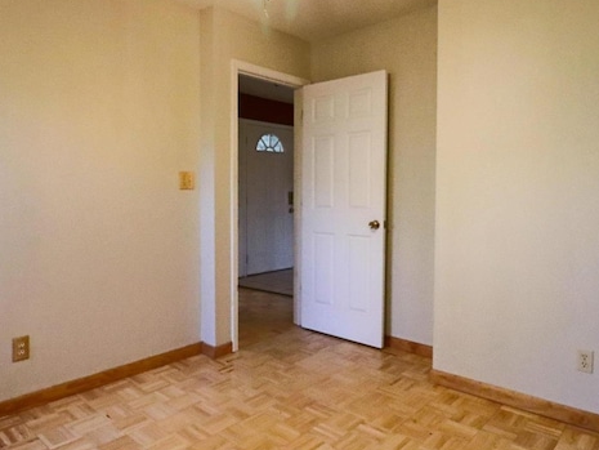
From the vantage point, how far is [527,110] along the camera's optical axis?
246 centimetres

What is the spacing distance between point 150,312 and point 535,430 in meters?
2.19

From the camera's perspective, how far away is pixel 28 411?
2308 millimetres

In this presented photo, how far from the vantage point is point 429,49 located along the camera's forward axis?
320cm

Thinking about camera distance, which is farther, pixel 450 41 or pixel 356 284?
pixel 356 284

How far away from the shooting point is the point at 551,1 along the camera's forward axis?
238cm

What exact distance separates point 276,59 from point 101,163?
5.15ft

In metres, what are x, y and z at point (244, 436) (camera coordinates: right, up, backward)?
(-0.26, -0.98, -2.15)

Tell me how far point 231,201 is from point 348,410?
154cm

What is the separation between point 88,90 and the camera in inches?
101

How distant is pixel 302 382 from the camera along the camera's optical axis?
9.17ft

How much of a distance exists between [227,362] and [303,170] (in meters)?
1.59

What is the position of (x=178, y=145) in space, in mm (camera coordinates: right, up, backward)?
(-791, 519, -3046)

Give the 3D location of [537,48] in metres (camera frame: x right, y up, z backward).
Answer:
(1.16, 0.86, -2.42)

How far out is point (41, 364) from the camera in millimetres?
2404

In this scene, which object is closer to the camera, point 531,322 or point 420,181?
point 531,322

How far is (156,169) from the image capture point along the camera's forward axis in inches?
115

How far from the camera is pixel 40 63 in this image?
2357 millimetres

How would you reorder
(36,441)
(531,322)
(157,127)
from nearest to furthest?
(36,441) < (531,322) < (157,127)

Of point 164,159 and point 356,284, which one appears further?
point 356,284

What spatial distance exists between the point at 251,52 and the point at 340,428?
2.49m

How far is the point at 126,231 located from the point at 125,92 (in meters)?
0.82

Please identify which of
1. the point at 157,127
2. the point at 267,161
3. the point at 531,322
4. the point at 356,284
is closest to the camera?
the point at 531,322
